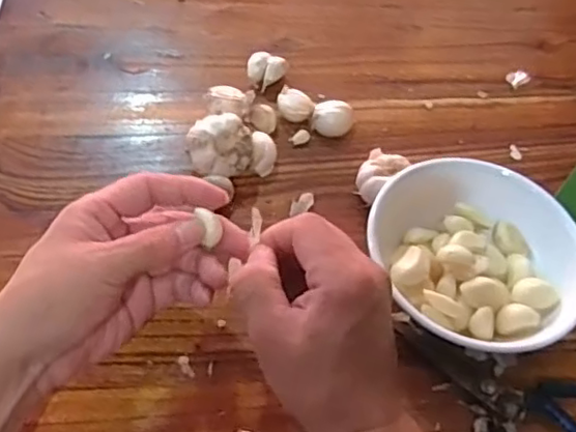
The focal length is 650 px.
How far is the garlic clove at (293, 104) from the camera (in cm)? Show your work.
Edge pixels: (276, 98), (312, 113)
True size ≈ 3.3 cm
Size in pixels = √((312 − 276)² + (113 − 98)²) = 39 px
Depth = focal length × true size ÷ size in pixels = 650 × 3.3 ÷ 39 = 55.0 cm
